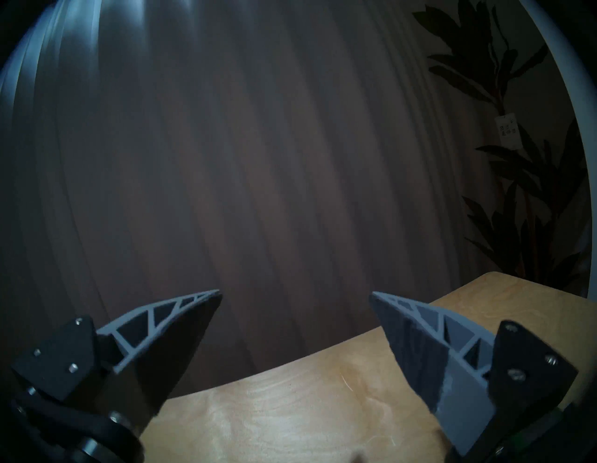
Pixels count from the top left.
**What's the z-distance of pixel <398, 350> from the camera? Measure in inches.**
3.3in.

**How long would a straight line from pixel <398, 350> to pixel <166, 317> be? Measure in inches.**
3.5in.

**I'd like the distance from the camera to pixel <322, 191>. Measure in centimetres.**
85.4cm.

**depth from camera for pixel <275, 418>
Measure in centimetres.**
24.5cm.

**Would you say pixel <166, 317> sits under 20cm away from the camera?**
Yes.

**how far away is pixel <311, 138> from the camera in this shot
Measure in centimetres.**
83.6cm.

